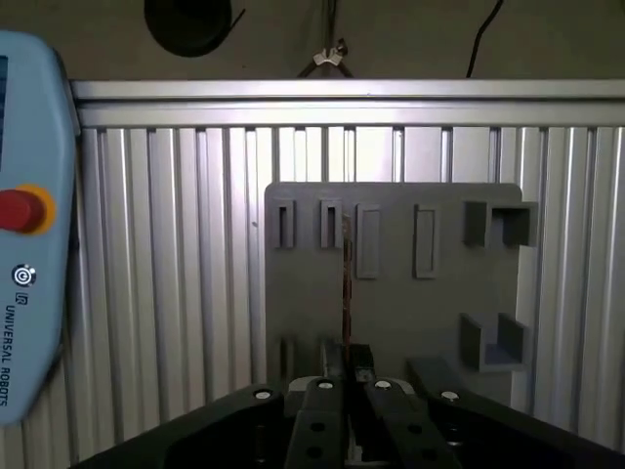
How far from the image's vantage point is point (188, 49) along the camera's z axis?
105.7cm

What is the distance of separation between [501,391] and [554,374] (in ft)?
0.16

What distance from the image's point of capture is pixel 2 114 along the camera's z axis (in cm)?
27.3

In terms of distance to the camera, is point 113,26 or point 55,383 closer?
point 55,383

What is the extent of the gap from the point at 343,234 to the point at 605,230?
0.726 feet

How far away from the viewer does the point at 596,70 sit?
1092 millimetres

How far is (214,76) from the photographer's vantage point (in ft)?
3.56

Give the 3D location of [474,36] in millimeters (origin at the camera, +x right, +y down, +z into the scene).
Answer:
(453, -568, 1076)

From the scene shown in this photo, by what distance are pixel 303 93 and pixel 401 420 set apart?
265mm

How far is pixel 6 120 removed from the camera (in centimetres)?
27.2

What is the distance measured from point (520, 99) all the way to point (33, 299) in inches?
16.06

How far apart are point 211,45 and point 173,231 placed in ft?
3.07

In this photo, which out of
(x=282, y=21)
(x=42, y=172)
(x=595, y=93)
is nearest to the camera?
(x=42, y=172)

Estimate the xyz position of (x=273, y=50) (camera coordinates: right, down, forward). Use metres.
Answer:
(-0.110, -0.528, 1.078)

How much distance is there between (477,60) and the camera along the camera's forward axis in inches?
42.64

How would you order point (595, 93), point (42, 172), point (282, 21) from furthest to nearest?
point (282, 21) → point (595, 93) → point (42, 172)

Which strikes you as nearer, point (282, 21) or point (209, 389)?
point (209, 389)

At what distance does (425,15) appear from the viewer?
1.07 meters

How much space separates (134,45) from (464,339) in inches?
46.27

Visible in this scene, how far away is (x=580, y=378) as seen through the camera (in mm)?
329

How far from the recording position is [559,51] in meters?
1.08

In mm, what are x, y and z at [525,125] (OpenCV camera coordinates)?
(172, -92, 310)

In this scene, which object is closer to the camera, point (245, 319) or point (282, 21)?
point (245, 319)
